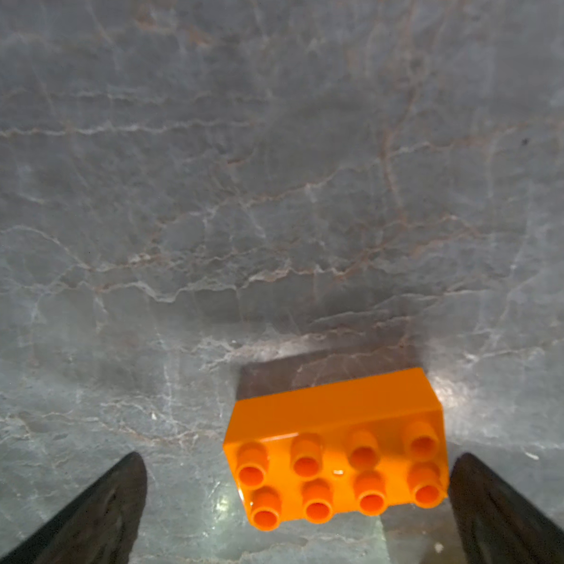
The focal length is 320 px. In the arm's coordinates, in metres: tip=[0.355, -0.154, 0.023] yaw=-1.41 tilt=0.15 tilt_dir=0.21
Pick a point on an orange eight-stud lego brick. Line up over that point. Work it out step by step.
Orange eight-stud lego brick: at (335, 449)
Going straight down, the gripper lands at: (299, 464)
Gap right in the image: about 0.010 m
Gap up in the image: about 0.008 m
Image right, in the arm's axes = (cos(yaw), sin(yaw)) = (cos(-1.41), sin(-1.41)) = (0.160, -0.987)
Image up, in the arm's axes = (-sin(yaw), cos(yaw)) = (0.987, 0.160)
Move = gap right * image right + gap up * image up = 0.010 * (0.160, -0.987) + 0.008 * (0.987, 0.160) = (0.009, -0.009) m
Target = tip + move = (0.355, -0.154) + (0.009, -0.009) = (0.364, -0.163) m
Length of the move = sqrt(0.009^2 + (-0.009)^2) = 0.013 m
Already lined up (within 0.02 m)? 0.013 < 0.02, so yes
